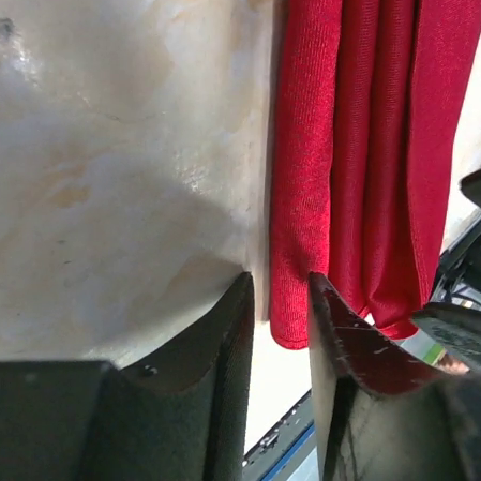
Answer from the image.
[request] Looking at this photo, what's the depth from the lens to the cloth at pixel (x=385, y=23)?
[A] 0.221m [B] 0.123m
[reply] B
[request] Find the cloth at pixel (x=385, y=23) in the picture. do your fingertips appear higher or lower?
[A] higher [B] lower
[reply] B
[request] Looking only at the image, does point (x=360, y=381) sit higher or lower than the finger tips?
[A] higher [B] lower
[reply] B
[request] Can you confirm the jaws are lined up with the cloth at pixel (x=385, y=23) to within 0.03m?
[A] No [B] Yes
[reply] A
